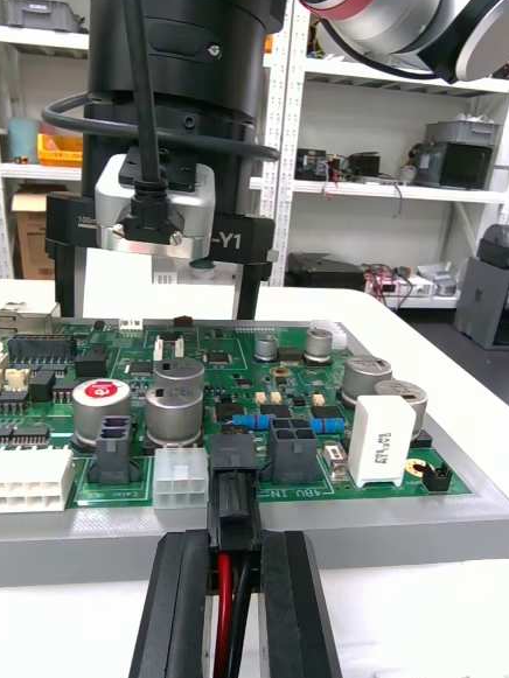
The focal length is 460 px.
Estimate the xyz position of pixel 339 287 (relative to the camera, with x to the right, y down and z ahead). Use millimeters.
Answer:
(509, -310, 2772)

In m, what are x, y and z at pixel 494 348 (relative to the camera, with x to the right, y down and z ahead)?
(1.381, 0.054, 2.647)

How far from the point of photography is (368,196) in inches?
113.06

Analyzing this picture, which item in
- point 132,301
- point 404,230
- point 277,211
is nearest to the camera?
point 132,301

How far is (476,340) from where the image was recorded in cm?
273.8

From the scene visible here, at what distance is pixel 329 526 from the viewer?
12.0 centimetres

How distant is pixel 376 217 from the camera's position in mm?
2933

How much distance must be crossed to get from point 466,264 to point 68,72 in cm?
259.9

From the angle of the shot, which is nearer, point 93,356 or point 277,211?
point 93,356

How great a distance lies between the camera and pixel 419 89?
2.704m

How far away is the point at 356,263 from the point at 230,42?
116.38 inches

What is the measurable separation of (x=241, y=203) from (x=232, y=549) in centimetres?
16.4

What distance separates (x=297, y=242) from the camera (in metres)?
2.900

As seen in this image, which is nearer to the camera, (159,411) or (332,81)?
(159,411)

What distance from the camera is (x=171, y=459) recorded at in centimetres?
12.5

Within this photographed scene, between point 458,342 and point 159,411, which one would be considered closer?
point 159,411

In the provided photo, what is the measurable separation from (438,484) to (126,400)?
9.9cm

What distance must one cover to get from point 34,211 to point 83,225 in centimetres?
234.4

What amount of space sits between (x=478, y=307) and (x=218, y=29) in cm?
289.3

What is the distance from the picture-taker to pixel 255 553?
0.101 m

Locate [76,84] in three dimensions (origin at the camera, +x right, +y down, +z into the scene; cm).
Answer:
(-94.8, -135.8, 240.2)

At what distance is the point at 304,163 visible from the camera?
2443mm

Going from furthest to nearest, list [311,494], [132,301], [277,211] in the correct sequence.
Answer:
[277,211]
[132,301]
[311,494]
